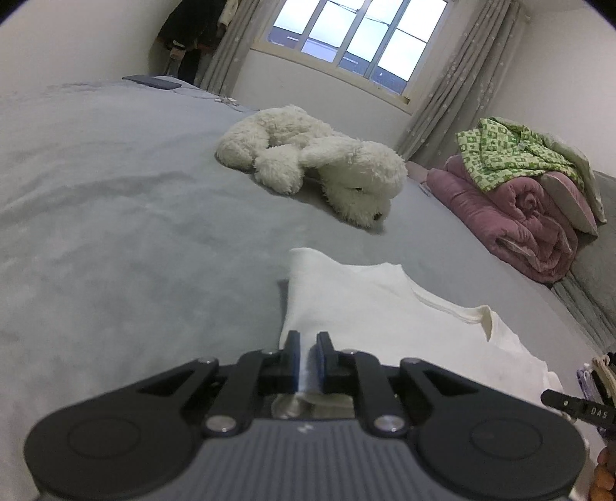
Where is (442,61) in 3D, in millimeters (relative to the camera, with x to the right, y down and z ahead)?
(1087, -1681, 1649)

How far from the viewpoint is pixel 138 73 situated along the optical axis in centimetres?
145.5

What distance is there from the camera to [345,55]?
6.065 ft

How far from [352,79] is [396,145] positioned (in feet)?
2.097

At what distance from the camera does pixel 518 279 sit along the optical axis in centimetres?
64.4

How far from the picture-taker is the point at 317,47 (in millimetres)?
1817

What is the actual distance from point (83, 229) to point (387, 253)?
309mm

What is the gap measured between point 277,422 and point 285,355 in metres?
0.048

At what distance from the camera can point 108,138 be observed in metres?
0.275

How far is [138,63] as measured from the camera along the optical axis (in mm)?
1380

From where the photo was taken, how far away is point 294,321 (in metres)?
0.156

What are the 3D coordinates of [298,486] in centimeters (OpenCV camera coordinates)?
(-0.1, 4.0, 4.2)

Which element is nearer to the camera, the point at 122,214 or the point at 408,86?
the point at 122,214

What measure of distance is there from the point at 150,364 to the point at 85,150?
0.276 metres

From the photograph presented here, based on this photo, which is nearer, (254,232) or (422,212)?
(254,232)

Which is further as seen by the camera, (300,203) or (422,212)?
(422,212)

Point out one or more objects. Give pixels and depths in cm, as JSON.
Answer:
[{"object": "white plush dog", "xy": [316, 161], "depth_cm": 33.0}, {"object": "green patterned cloth", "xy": [512, 153], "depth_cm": 79.1}, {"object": "bed", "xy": [115, 231], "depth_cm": 16.0}]

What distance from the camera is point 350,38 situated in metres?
1.758
